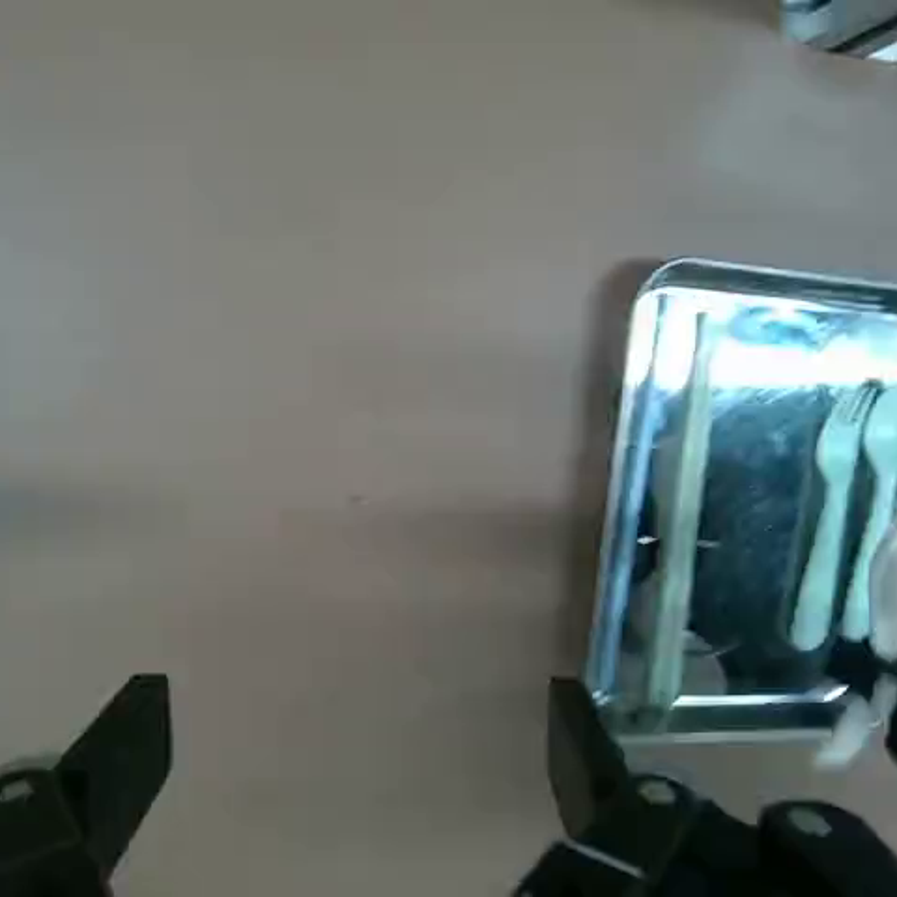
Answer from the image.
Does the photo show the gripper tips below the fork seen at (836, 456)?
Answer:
Yes.
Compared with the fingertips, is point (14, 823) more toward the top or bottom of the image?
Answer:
Bottom.
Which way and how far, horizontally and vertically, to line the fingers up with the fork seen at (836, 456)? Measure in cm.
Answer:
Right 25.8 cm and up 1.8 cm.
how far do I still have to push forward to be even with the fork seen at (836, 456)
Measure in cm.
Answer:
27.5 cm.
